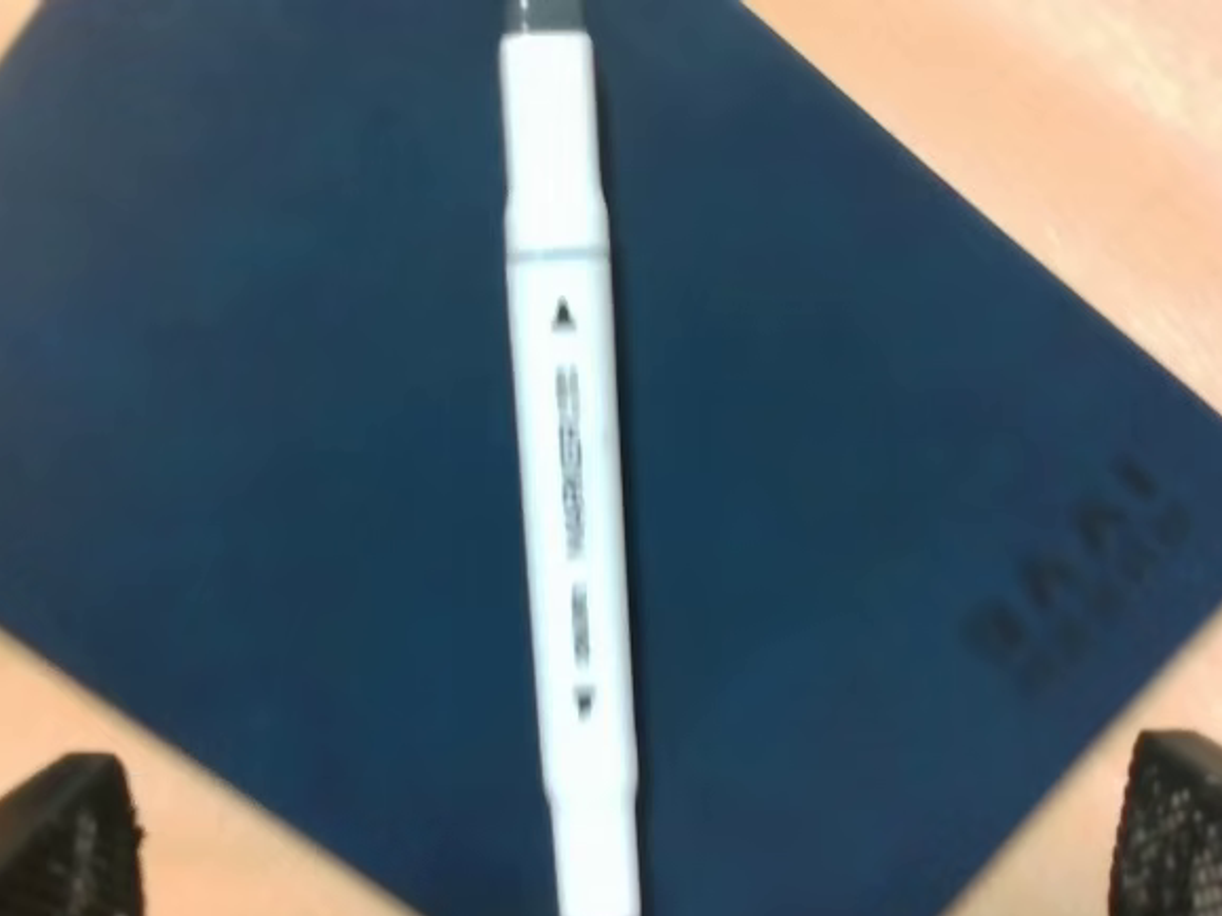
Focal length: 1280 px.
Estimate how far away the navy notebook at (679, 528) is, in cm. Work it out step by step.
True size ≈ 20.5 cm
Opposite edges: (4, 61), (1052, 787)
Apparent size = √((1052 - 4)² + (787 - 61)²) = 1275 px
Depth = focal length · true size / apparent size = 1280 · 20.5 / 1275 = 20.6 cm
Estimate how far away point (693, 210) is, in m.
0.199
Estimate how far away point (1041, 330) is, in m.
0.205
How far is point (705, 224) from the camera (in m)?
0.199
